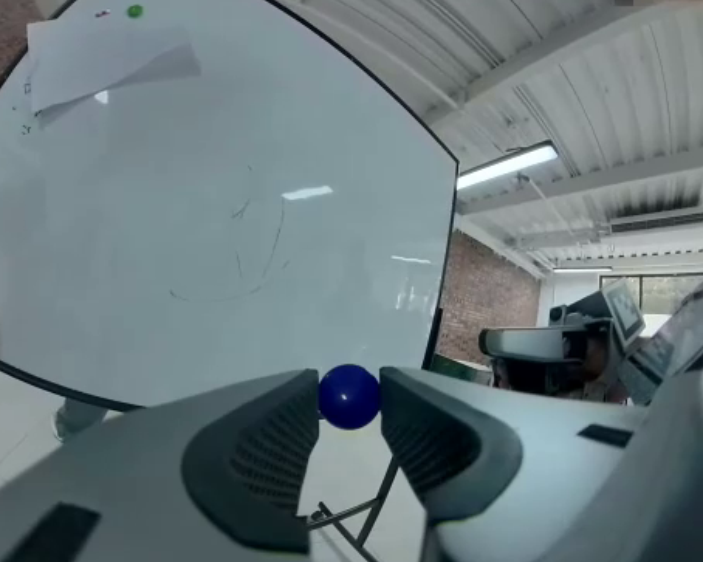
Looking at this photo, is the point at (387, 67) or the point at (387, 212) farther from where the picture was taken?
The point at (387, 67)

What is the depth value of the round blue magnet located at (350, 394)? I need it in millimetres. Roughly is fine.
107 mm

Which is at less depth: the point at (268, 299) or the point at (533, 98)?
The point at (268, 299)

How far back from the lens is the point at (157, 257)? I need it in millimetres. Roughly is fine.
325 mm

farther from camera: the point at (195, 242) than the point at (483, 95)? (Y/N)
N

